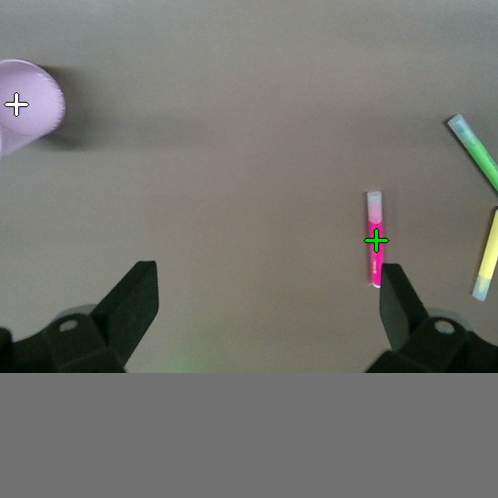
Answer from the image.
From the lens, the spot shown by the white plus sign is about 33 centimeters away.
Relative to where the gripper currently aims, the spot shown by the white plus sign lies 23 centimeters to the left and 8 centimeters up.
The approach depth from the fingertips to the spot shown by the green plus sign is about 28 centimeters.
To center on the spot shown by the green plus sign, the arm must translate right.
